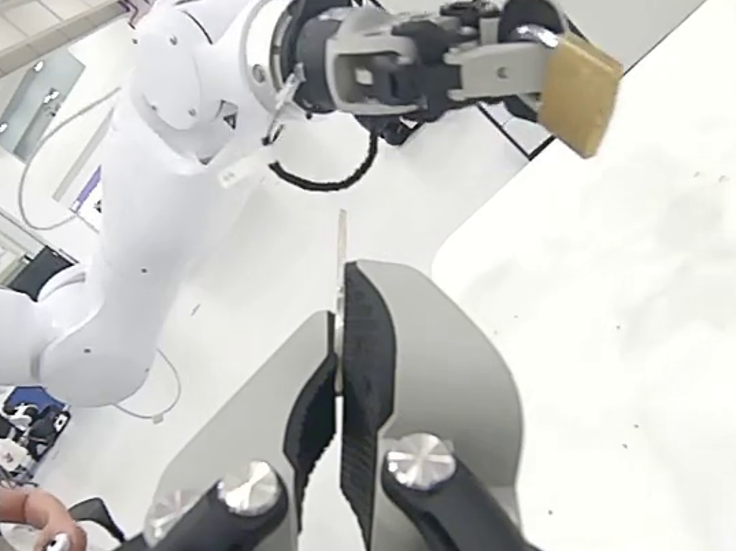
> What's the depth to the lock seen at 584,89? Tell me briefly.
It's 0.266 m away.
> Let's figure out how wide the lock seen at 584,89 is. Tell me briefly.
0.032 m
